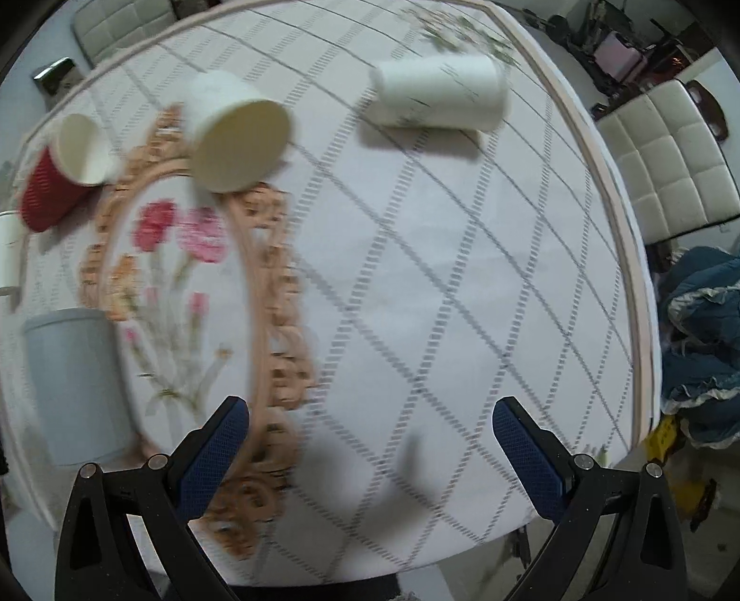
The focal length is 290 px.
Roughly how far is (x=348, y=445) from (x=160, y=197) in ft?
0.766

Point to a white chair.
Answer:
(672, 169)

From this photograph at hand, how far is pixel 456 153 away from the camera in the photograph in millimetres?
203

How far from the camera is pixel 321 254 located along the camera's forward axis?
18.4 cm

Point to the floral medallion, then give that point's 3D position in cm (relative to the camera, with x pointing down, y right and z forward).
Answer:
[184,278], at (-1.7, -12.9, 17.3)

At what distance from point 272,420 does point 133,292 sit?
14.4 cm

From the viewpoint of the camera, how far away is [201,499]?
0.062 meters

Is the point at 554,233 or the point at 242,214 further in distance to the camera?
the point at 554,233

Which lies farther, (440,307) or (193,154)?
(440,307)

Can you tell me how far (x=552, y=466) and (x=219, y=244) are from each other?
0.212 m

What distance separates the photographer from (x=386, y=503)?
17.0 centimetres

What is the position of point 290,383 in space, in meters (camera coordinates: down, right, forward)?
(0.052, -0.050, 0.173)

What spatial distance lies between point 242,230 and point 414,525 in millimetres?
246

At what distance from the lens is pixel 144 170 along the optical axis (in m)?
0.177

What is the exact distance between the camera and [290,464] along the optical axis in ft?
0.549

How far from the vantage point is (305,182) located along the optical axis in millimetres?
189

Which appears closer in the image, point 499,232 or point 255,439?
point 255,439

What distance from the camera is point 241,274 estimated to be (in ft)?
0.583

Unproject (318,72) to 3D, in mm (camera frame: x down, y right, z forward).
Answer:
(-208, -46, 201)
